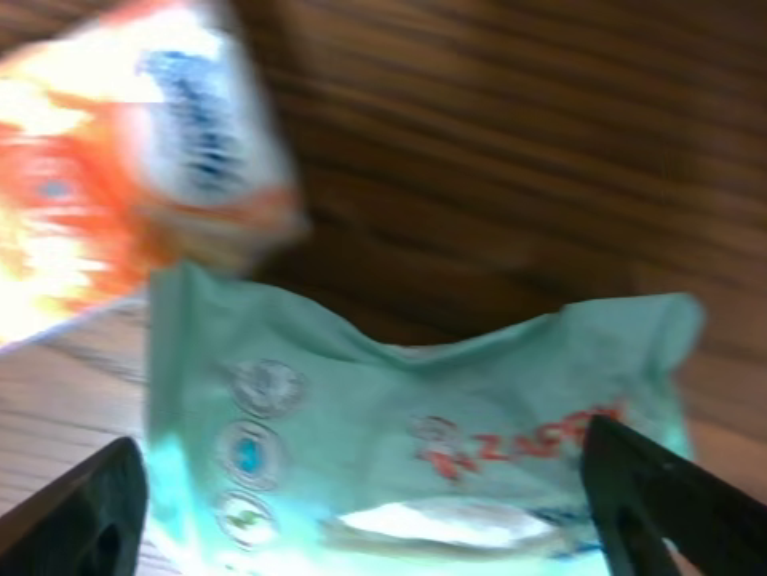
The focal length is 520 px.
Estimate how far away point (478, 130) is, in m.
0.119
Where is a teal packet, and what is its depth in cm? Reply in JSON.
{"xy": [357, 456], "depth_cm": 11.2}
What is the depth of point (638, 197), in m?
0.122
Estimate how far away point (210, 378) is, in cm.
10.9
